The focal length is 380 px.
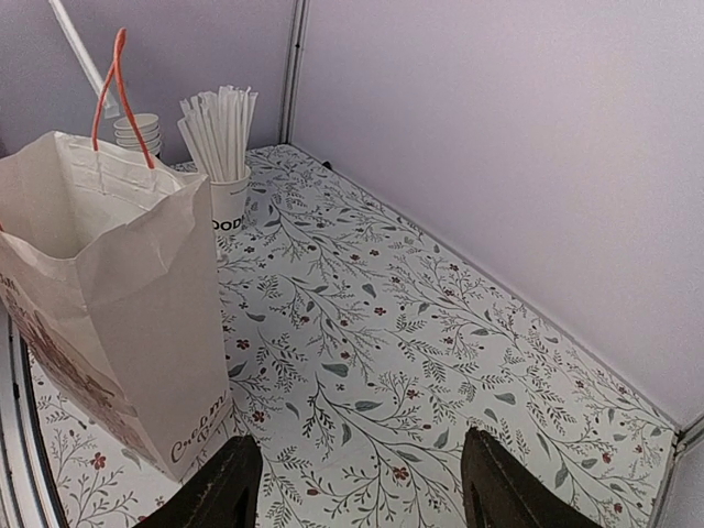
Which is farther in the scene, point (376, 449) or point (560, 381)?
point (560, 381)

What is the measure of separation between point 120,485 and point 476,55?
2.556 feet

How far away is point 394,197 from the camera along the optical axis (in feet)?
2.649

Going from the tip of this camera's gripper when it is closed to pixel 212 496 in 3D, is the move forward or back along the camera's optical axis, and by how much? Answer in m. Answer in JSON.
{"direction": "back", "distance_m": 0.029}

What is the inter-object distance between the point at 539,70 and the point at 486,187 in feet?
0.744

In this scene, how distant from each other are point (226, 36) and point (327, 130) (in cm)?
35.4

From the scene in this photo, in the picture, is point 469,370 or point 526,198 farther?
point 526,198

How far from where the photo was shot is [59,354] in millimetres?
211

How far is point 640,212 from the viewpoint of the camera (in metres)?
0.435

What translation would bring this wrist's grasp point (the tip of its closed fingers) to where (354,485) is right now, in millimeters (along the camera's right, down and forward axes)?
(0, 171, 236)

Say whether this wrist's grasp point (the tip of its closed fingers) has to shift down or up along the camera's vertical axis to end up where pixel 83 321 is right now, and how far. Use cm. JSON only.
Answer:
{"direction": "up", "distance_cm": 2.1}

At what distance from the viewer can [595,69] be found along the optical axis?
42.1cm

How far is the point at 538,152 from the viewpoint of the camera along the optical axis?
1.759 ft

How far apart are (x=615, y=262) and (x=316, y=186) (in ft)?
2.012

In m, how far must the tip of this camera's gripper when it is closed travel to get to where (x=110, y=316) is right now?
0.152

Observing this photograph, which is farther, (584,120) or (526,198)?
(526,198)

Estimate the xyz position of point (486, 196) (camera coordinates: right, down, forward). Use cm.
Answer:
(23.8, -11.7, 63.6)

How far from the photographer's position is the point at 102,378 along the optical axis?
7.52 inches

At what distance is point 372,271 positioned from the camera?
0.611 metres

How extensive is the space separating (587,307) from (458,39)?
516 millimetres

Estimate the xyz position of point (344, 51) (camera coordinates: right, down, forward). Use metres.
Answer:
(-0.021, -0.490, 0.781)

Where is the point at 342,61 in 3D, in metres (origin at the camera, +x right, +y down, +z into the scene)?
(-0.026, -0.470, 0.794)

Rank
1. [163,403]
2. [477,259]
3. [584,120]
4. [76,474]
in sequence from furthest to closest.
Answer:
[477,259] > [584,120] > [76,474] > [163,403]

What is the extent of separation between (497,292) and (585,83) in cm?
37.7

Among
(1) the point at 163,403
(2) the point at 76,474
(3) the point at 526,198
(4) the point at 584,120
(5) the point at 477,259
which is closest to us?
(1) the point at 163,403

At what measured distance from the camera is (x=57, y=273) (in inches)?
5.59

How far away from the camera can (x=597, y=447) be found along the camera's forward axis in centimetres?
38.5
